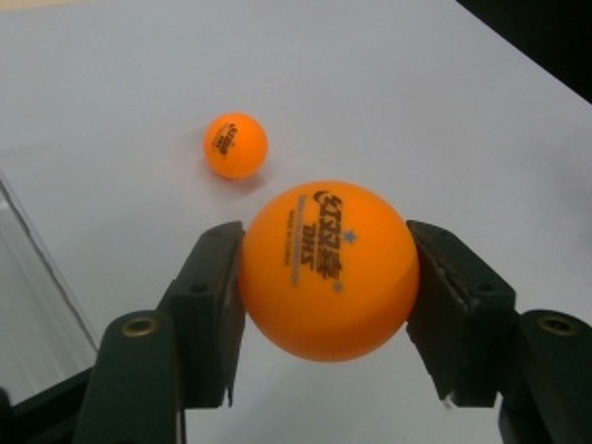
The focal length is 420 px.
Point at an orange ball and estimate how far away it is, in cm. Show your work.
Pixel: (234, 146)
Edges: (235, 113), (235, 178)
Size in pixels = 178 - 113 = 65 px
True size ≈ 3.8 cm
Depth = focal length · true size / size in pixels = 420 · 3.8 / 65 = 24.6 cm
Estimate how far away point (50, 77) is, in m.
0.27
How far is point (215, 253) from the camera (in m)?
0.09
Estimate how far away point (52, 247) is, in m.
0.21
